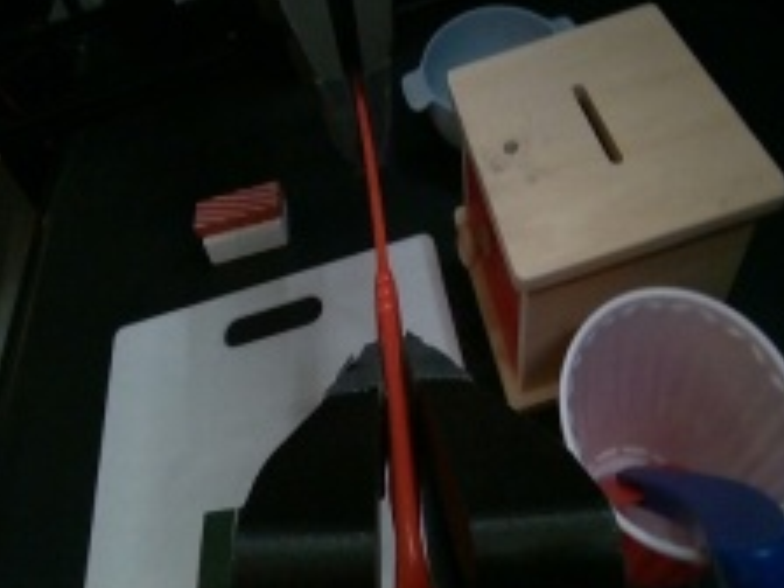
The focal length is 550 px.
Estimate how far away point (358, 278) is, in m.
0.448
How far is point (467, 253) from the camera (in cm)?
41.0
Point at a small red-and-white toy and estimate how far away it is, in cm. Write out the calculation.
Location: (239, 211)
Edges: (196, 236), (283, 211)
Apparent span = √((283 − 196)² + (236 − 211)²) = 91 px
Actual span ≈ 7.7 cm
Depth = focal length × actual span / apparent span = 550 × 7.7 / 91 = 46.5 cm
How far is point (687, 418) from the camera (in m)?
0.295
